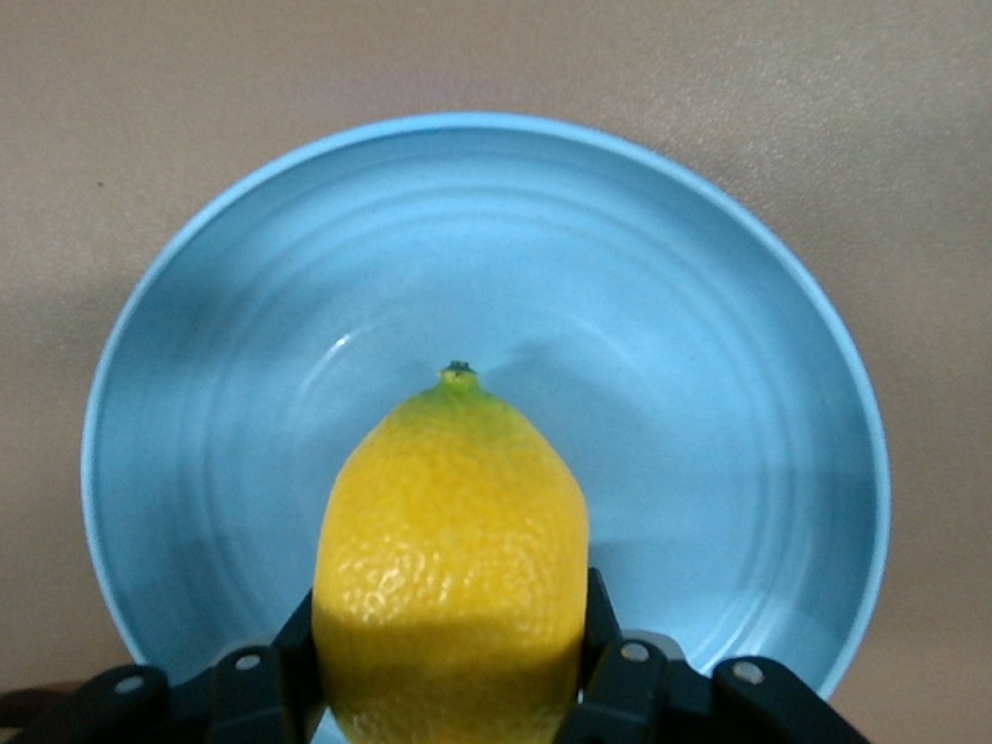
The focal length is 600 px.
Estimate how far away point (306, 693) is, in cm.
12.1
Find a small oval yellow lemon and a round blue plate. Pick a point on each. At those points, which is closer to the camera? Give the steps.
Small oval yellow lemon: at (448, 574), depth ≈ 10.7 cm
Round blue plate: at (219, 309), depth ≈ 15.0 cm
Compare the depths: 10.7 < 15.0
Closer to the camera: small oval yellow lemon
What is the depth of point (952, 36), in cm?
13.9
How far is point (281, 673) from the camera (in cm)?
10.8
